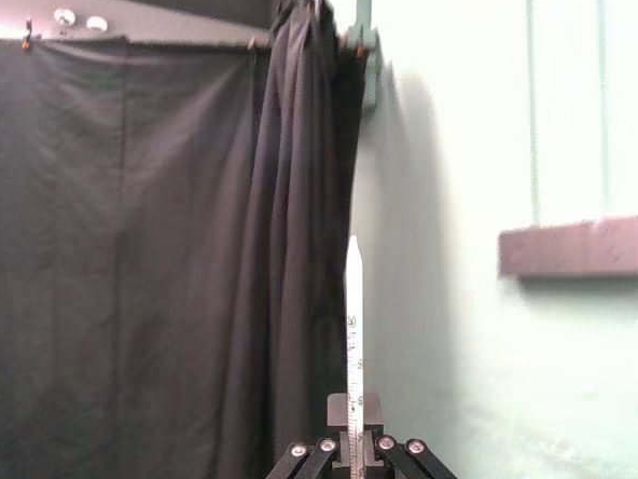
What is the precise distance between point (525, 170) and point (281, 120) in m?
0.639

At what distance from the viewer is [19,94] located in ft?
4.169

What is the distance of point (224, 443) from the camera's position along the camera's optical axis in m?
1.039

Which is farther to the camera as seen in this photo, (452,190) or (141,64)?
(141,64)

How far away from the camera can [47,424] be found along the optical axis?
116.1 cm

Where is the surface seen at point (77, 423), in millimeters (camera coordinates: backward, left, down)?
(-1161, 669, 509)

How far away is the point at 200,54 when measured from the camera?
1.298 metres

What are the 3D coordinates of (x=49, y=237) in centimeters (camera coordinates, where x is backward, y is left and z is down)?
(-121.7, 77.0, -0.4)

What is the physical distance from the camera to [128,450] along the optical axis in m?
1.148

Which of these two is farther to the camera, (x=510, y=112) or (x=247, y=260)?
(x=247, y=260)

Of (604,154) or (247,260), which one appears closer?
(604,154)

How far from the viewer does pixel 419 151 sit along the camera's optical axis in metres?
1.114

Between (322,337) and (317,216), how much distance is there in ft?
0.985

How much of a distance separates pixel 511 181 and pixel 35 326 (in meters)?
1.279

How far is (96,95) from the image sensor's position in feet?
4.163

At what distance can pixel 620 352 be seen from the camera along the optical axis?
603 millimetres

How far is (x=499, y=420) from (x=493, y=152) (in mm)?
535

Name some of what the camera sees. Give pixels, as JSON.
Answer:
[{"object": "thermometer", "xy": [352, 344]}]
